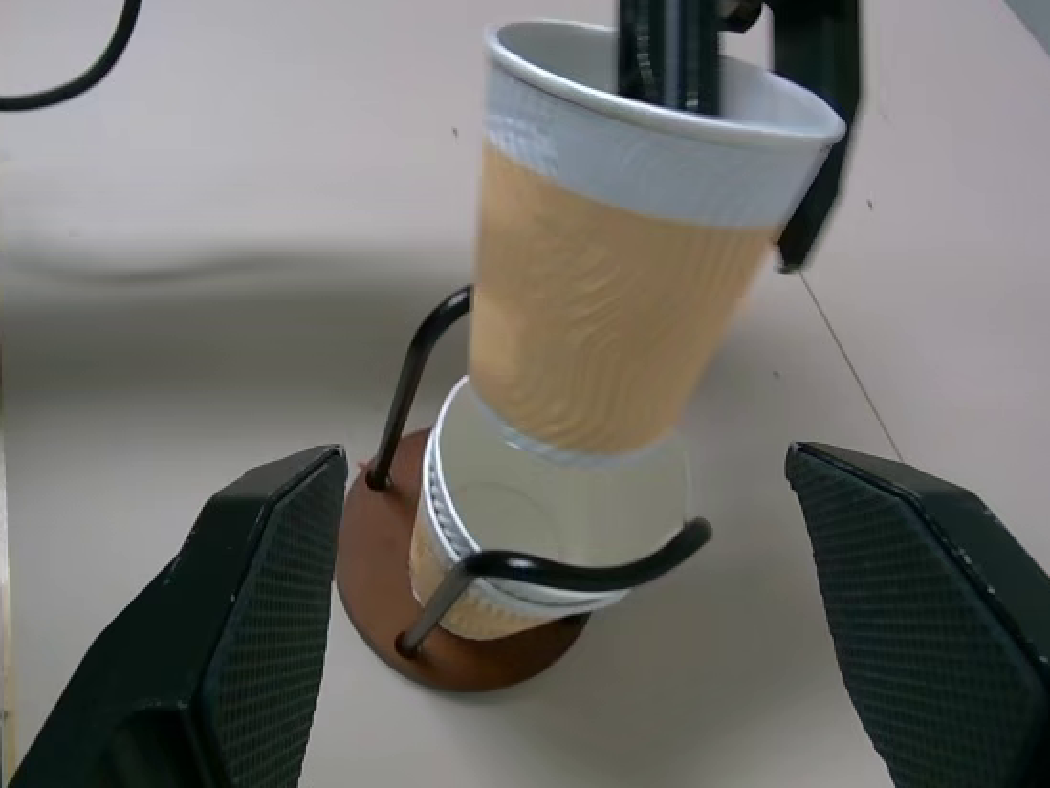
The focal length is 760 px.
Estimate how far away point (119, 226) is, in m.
0.335
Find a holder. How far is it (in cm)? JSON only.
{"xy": [396, 628], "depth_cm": 27.8}
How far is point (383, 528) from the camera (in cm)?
29.4
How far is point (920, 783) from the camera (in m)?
0.074
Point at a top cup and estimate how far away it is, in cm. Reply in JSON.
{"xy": [635, 217], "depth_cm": 13.7}
